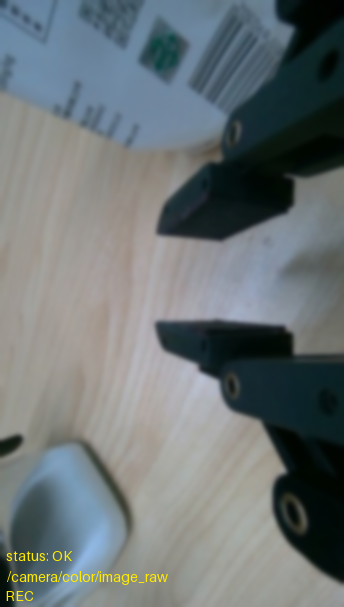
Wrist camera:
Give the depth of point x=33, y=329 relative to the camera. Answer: It's 259mm away.
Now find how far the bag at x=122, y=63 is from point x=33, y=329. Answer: Straight line: 213mm.
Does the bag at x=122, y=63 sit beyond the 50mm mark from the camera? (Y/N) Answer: Y.
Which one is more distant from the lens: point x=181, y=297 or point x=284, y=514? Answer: Point x=181, y=297 is the farther one.
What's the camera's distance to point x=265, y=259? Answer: Estimated at 131mm.
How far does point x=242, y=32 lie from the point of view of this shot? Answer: Point x=242, y=32 sits about 97mm away.
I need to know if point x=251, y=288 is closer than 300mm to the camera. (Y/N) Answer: Y.
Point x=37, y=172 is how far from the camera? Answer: 265mm, roughly.
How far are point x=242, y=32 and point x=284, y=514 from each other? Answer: It comes to 130mm.
